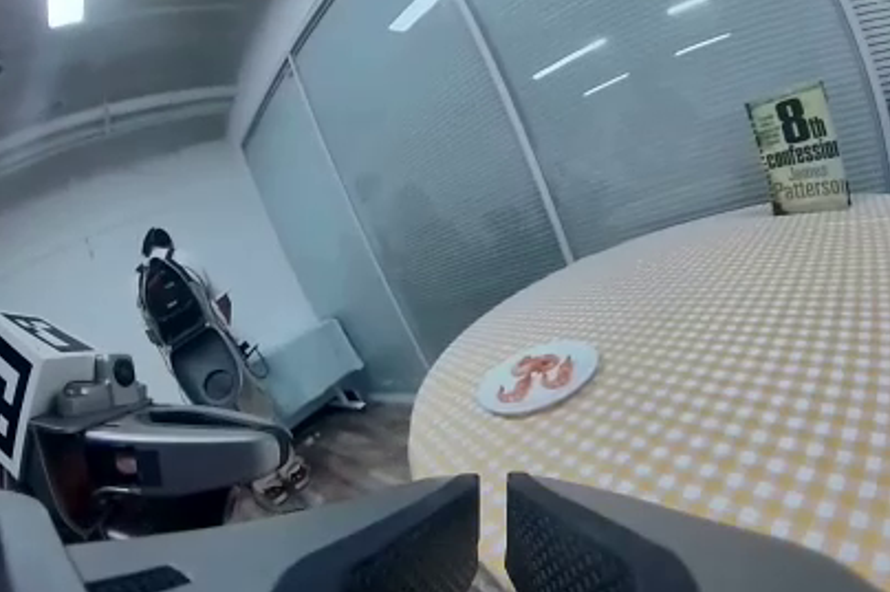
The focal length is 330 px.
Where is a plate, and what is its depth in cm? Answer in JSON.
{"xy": [501, 392], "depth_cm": 39.5}
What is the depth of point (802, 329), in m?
0.26
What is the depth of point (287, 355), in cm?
206.0
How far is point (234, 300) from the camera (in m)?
2.14
